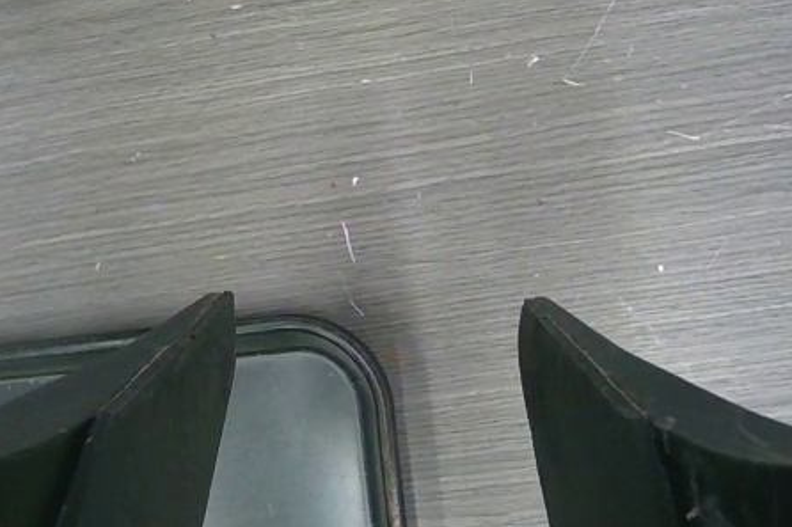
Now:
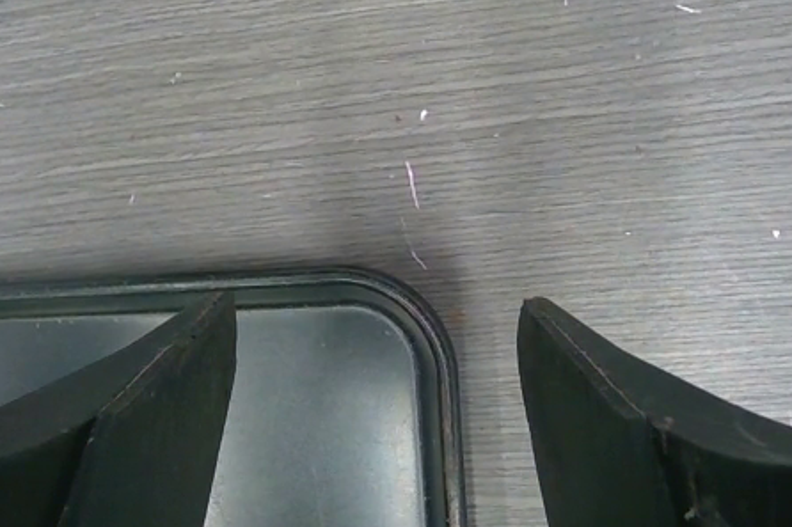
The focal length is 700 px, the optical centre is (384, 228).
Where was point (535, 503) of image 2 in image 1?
[471, 521]
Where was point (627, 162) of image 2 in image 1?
[532, 213]
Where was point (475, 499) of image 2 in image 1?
[417, 523]
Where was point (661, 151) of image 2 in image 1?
[559, 203]
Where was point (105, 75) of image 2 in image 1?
[72, 157]
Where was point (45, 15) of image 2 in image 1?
[17, 106]
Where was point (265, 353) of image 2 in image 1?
hidden
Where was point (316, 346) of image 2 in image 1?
[269, 391]
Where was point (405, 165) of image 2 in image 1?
[341, 225]
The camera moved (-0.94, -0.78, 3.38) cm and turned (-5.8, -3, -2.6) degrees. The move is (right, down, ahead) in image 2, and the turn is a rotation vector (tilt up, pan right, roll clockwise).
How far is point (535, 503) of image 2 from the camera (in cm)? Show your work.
Match in image 1: (471, 521)
Lens distortion: small
With the camera's turn undone = (471, 521) rotated by (5.8, 3, 2.6) degrees = (493, 447)
Disparity in y = 447 - 503 = -56 px
Pixels from centre = 447 - 228 = 219 px
Depth = (focal length * move down - pixels from centre * move ahead) / disparity = (700 * (-0.78) - 219 * 3.38) / (-56) = (-546 - 740.22) / (-56) = -1286.22 / (-56) = 23.0 cm
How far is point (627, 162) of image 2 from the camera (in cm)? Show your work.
Match in image 1: (532, 213)
Lens distortion: small
With the camera's turn undone = (532, 213) rotated by (5.8, 3, 2.6) degrees = (574, 149)
Disparity in x = 574 - 627 = -53 px
Pixels from centre = 574 - 384 = 190 px
Depth = (focal length * move right - pixels from centre * move ahead) / disparity = (700 * (-0.94) - 190 * 3.38) / (-53) = (-658 - 642.2) / (-53) = -1300.2 / (-53) = 24.5 cm
